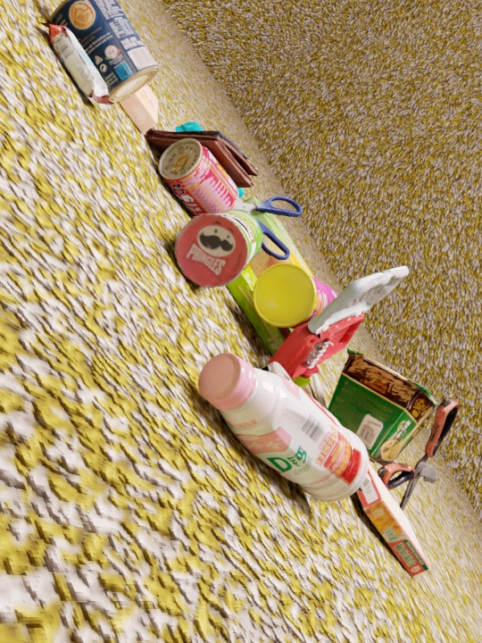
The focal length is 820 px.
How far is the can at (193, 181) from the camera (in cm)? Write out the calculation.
Edges: (173, 142), (228, 210)
Real size ~ 10.7 cm
Size in the image = sqrt((228 - 173)**2 + (210 - 142)**2) = 87 px
Depth = focal length * real size / size in the image = 820 * 10.7 / 87 = 100.9 cm
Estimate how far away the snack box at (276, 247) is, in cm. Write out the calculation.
Edges: (260, 202), (286, 335)
Real size ~ 20.5 cm
Size in the image = sqrt((286 - 260)**2 + (335 - 202)**2) = 136 px
Depth = focal length * real size / size in the image = 820 * 20.5 / 136 = 123.6 cm
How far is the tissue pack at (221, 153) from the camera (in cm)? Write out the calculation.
Edges: (173, 132), (252, 185)
Real size ~ 14.7 cm
Size in the image = sqrt((252 - 173)**2 + (185 - 132)**2) = 95 px
Depth = focal length * real size / size in the image = 820 * 14.7 / 95 = 126.9 cm
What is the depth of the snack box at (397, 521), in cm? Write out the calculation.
Edges: (363, 483), (425, 571)
Real size ~ 12.8 cm
Size in the image = sqrt((425 - 363)**2 + (571 - 483)**2) = 108 px
Depth = focal length * real size / size in the image = 820 * 12.8 / 108 = 97.2 cm
